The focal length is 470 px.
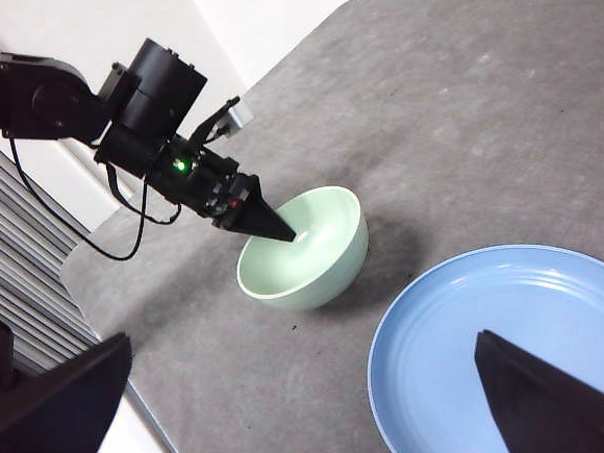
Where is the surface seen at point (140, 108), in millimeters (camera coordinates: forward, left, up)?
(391, 134, 97)

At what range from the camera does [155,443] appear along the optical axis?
0.437 metres

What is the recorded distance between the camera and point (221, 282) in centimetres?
54.7

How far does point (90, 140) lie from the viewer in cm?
39.3

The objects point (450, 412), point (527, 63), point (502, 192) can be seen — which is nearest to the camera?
point (450, 412)

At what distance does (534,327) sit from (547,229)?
0.097 metres

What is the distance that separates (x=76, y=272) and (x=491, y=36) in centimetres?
68.2

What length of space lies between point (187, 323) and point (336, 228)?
0.660ft

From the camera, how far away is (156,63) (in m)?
0.386

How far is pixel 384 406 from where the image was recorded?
13.59 inches

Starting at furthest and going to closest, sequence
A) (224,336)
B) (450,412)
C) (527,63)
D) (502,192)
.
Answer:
(527,63) → (224,336) → (502,192) → (450,412)

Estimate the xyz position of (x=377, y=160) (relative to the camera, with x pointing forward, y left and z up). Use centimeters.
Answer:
(56.6, -9.1, 7.9)

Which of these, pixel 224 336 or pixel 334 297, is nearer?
pixel 334 297

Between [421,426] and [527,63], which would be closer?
[421,426]

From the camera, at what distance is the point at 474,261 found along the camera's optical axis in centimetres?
38.3

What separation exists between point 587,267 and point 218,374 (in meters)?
0.331

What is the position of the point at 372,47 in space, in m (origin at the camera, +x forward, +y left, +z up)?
(0.770, -0.114, 0.291)

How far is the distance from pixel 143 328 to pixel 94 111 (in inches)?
10.87

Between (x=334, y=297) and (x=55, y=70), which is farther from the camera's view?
(x=334, y=297)

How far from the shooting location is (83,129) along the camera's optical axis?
0.387 metres

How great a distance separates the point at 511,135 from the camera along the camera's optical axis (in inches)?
19.25

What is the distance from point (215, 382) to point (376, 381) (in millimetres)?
175

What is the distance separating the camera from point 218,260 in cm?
57.7
